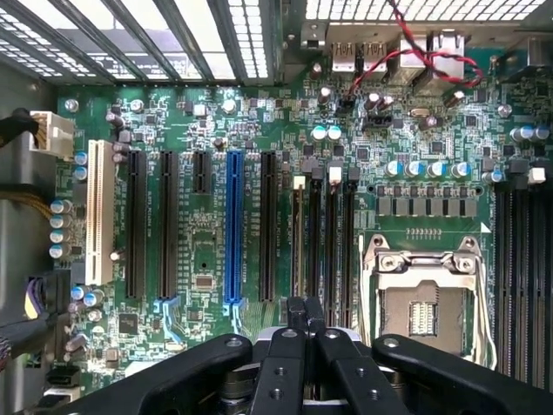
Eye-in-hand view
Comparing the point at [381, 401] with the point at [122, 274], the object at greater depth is the point at [122, 274].
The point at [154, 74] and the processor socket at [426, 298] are 8.3 inches apart.
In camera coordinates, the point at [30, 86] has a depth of 8.0 inches.
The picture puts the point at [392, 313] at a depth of 8.1 inches.
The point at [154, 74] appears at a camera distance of 8.0 inches.
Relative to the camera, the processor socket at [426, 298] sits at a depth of 8.1 inches.
